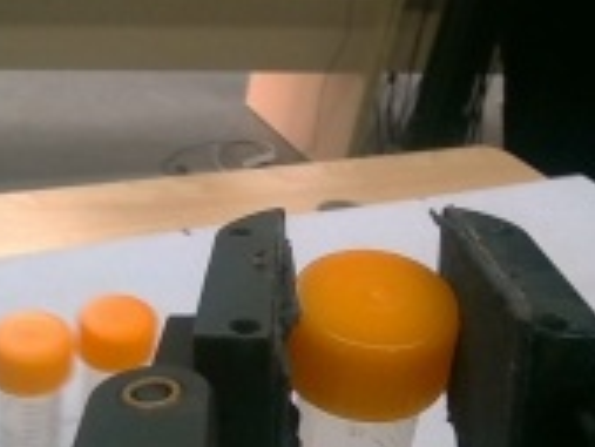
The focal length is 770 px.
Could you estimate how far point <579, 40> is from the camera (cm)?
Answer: 141.3 centimetres.
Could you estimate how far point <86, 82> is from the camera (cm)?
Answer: 243.1 centimetres.
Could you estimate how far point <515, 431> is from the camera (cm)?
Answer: 7.9 centimetres.
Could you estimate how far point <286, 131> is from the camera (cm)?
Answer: 237.1 centimetres.
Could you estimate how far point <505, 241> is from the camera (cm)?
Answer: 9.8 centimetres.
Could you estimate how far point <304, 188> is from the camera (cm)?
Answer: 60.4 centimetres.
